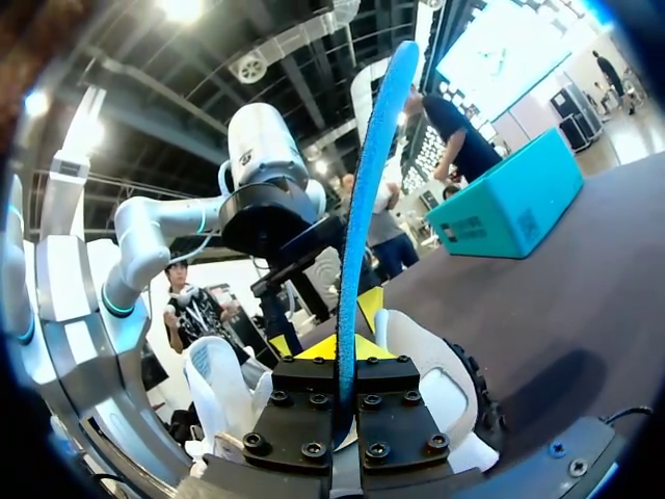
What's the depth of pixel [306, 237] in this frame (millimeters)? 202
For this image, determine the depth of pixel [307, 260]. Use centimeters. 21.3
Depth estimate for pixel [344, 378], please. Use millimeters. 74
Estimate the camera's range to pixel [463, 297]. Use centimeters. 31.5
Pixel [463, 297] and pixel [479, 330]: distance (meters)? 0.109
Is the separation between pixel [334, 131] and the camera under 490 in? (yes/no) Yes
